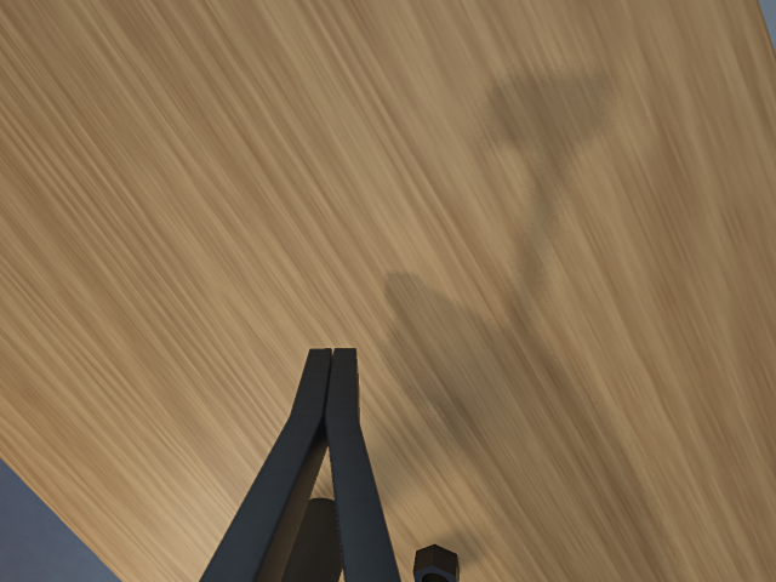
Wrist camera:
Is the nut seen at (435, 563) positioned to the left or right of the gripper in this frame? right
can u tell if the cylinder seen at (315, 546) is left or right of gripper left
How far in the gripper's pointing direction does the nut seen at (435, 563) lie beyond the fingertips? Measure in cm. 0.8 centimetres
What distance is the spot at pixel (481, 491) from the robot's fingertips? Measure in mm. 192 millimetres
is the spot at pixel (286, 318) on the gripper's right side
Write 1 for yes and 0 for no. 0
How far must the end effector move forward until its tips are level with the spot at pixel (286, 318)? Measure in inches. 3.7 inches
